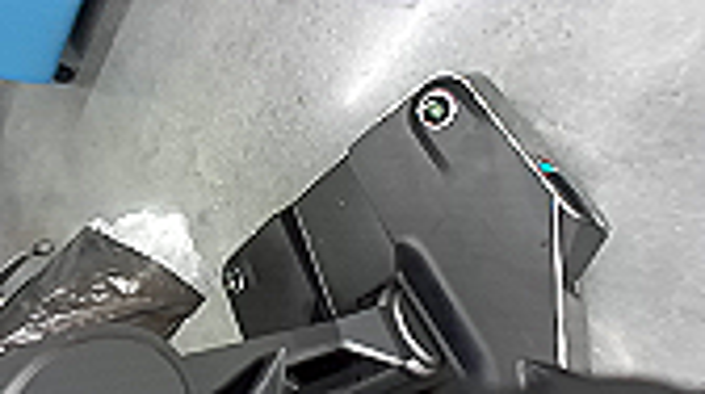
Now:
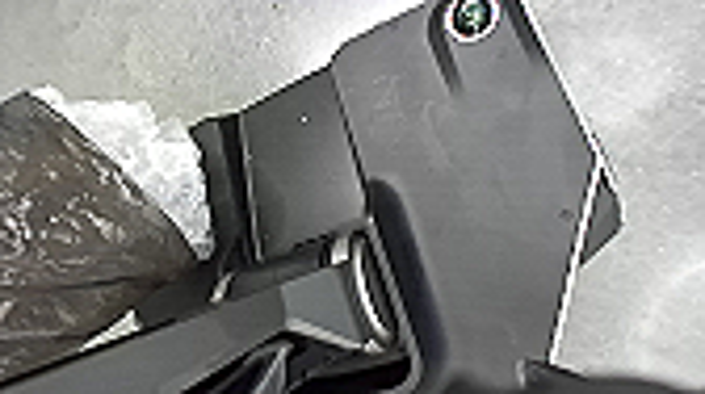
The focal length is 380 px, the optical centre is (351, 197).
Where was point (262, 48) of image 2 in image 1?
[298, 135]
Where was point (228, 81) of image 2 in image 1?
[278, 167]
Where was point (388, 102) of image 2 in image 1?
[395, 181]
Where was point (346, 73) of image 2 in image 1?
[361, 164]
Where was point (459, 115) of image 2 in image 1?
[447, 182]
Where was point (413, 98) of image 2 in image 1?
[412, 175]
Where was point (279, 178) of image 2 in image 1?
[333, 248]
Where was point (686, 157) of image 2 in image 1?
[671, 145]
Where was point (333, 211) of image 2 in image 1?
[378, 268]
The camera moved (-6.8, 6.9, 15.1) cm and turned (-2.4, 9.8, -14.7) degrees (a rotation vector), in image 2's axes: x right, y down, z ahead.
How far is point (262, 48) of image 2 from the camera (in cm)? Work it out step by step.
In image 1: (298, 135)
Lens distortion: small
Without the rotation = (298, 135) rotated by (2.4, -9.8, 14.7) degrees = (250, 96)
Disparity in y = 96 - 48 = 48 px
Pixels from centre = 96 - 197 = -101 px
Depth = (focal length · move down - pixels from centre · move ahead) / disparity = (380 · 6.9 - (-101) · 15.1) / 48 = (2622 - (-1525.1)) / 48 = 4147.1 / 48 = 86.4 cm
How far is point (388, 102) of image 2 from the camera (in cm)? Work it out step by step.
In image 1: (395, 181)
Lens distortion: small
Without the rotation = (395, 181) rotated by (2.4, -9.8, 14.7) degrees = (335, 169)
Disparity in y = 169 - 102 = 67 px
Pixels from centre = 169 - 197 = -28 px
Depth = (focal length · move down - pixels from centre · move ahead) / disparity = (380 · 6.9 - (-28) · 15.1) / 67 = (2622 - (-422.8)) / 67 = 3044.8 / 67 = 45.4 cm
